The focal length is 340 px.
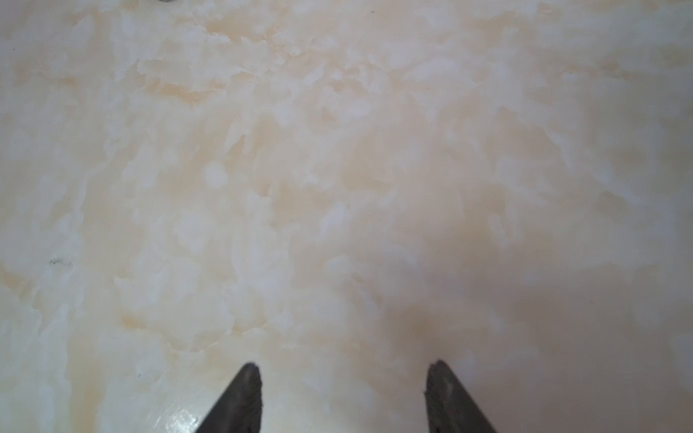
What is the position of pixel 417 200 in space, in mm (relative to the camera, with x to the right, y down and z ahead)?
(35, -8, 166)

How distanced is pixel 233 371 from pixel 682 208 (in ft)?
0.679

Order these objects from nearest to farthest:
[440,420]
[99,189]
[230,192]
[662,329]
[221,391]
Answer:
[440,420], [662,329], [221,391], [230,192], [99,189]

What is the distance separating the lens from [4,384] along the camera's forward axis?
0.622 ft

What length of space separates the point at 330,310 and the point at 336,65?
0.421 feet

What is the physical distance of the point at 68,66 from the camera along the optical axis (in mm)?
243

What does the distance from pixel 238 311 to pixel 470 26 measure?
7.44 inches

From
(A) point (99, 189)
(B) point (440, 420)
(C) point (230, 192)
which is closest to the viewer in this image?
(B) point (440, 420)

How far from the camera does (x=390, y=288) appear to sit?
15.9 cm

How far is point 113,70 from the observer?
23.2cm

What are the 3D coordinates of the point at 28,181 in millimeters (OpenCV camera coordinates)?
(-215, -23, 223)

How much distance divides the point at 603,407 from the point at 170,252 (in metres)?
0.207

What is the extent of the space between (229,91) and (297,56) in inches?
1.88

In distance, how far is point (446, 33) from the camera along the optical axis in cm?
18.4

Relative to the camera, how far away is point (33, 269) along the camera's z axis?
205mm

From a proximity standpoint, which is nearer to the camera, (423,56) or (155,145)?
(423,56)

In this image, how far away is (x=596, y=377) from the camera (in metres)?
0.136

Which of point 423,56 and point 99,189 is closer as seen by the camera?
point 423,56

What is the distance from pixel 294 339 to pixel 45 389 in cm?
14.1

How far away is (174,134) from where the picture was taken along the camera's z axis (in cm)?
20.7

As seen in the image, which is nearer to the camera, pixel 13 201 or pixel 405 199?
pixel 405 199

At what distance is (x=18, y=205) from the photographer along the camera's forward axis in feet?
0.720

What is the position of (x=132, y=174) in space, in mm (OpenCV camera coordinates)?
(-133, -25, 206)
